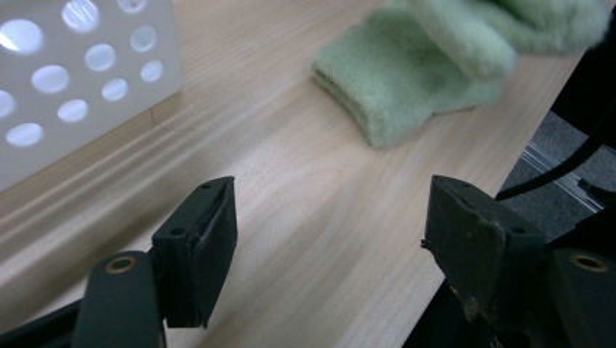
Could you check which is nearer to the camera, the mittens at (407, 80) or the point at (599, 176)?
Options: the mittens at (407, 80) | the point at (599, 176)
the mittens at (407, 80)
Along the viewing direction, how far away is the point at (106, 50)?
Options: 17.6 cm | 9.7 cm
9.7 cm
Need the closer of the point at (147, 48) and the point at (340, 97) to the camera.
Options: the point at (147, 48) | the point at (340, 97)
the point at (147, 48)
Farther one, the point at (254, 324) or the point at (298, 205)?
Options: the point at (298, 205) | the point at (254, 324)
the point at (298, 205)
What distance is the point at (544, 213) from the camera at?
Options: 105.4 cm | 51.2 cm | 24.9 cm | 12.1 cm
105.4 cm
how far is it the point at (599, 176) to the mittens at (407, 80)
Options: 278.9 cm | 145.7 cm | 76.2 cm | 39.8 cm
145.7 cm
